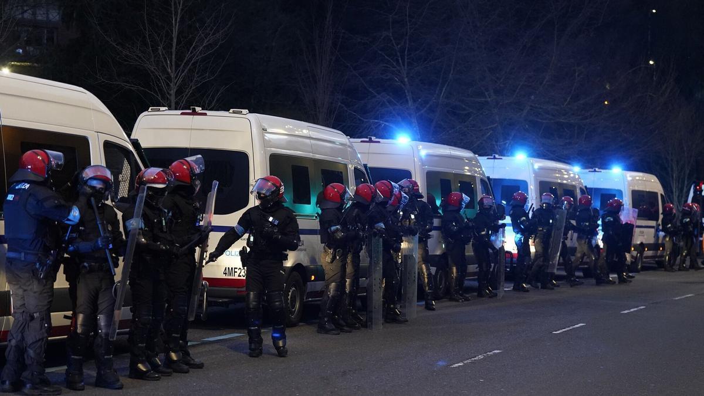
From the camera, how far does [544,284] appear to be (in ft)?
59.1

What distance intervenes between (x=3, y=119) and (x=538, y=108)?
2365cm

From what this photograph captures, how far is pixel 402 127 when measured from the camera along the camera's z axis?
28.3 metres

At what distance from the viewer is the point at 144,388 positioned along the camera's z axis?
7570 millimetres

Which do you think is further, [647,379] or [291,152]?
[291,152]

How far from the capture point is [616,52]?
123 feet

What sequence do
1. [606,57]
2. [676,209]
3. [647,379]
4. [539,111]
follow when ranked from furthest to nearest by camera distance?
[676,209] → [606,57] → [539,111] → [647,379]

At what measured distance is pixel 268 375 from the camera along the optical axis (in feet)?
26.9

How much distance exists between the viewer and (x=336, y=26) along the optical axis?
3158 centimetres

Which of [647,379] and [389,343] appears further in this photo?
[389,343]

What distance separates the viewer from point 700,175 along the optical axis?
83.3 ft

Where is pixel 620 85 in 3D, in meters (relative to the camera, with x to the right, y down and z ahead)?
(10.11, -4.22, 34.75)

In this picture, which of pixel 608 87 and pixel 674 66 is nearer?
pixel 608 87

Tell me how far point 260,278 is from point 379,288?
9.33ft

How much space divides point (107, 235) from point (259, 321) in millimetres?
2354

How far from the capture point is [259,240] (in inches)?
358

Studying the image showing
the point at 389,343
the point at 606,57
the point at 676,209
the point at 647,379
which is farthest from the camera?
the point at 676,209

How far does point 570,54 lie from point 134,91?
1438 cm

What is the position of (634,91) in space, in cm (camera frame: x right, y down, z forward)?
(1127, -424, 3681)

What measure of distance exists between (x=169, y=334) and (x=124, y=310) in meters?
0.81

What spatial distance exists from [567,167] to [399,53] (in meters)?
8.63

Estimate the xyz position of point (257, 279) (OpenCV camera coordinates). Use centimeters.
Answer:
(-94, 81, 918)

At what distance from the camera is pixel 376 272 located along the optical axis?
11.7m
